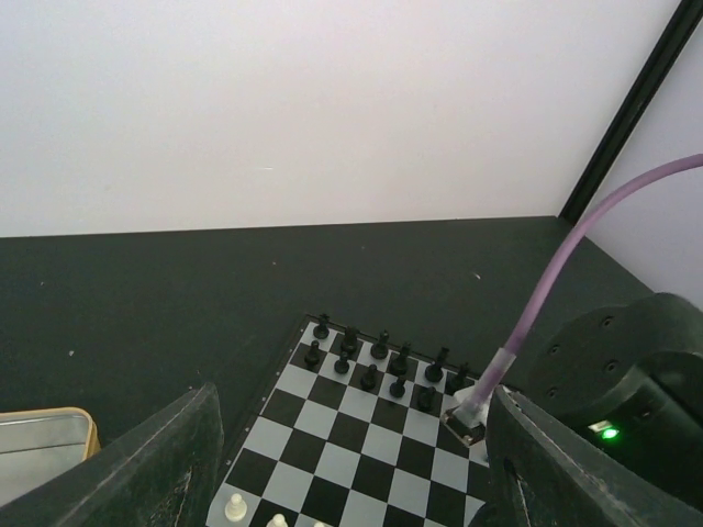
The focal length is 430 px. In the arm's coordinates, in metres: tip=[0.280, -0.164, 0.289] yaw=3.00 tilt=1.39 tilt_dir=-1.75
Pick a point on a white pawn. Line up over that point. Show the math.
White pawn: pixel (235, 509)
Going straight down, the gripper lands: below the image
Error right in the image: about -0.036 m
Error up in the image: about 0.089 m
Image right, in the arm's axes = (cos(yaw), sin(yaw)) = (cos(3.00), sin(3.00)) = (-0.990, 0.141)
Image up, in the arm's axes = (-sin(yaw), cos(yaw)) = (-0.141, -0.990)
Move = error right * image right + error up * image up = -0.036 * (-0.990, 0.141) + 0.089 * (-0.141, -0.990) = (0.023, -0.093) m
Goal = tip + move = (0.280, -0.164) + (0.023, -0.093) = (0.303, -0.257) m
Distance to move = sqrt(0.023^2 + (-0.093)^2) = 0.096 m
Lined up before the move (within 0.02 m)? 0.096 >= 0.02, so no
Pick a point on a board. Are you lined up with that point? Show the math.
Board: pixel (337, 455)
Going straight down, the gripper lands: below the image
Error right in the image: about 0.038 m
Error up in the image: about 0.143 m
Image right, in the arm's axes = (cos(yaw), sin(yaw)) = (cos(3.00), sin(3.00)) = (-0.990, 0.141)
Image up, in the arm's axes = (-sin(yaw), cos(yaw)) = (-0.141, -0.990)
Move = error right * image right + error up * image up = 0.038 * (-0.990, 0.141) + 0.143 * (-0.141, -0.990) = (-0.058, -0.136) m
Goal = tip + move = (0.280, -0.164) + (-0.058, -0.136) = (0.222, -0.300) m
Distance to move = sqrt((-0.058)^2 + (-0.136)^2) = 0.148 m
Lined up (within 0.02 m)? 0.148 >= 0.02, so no
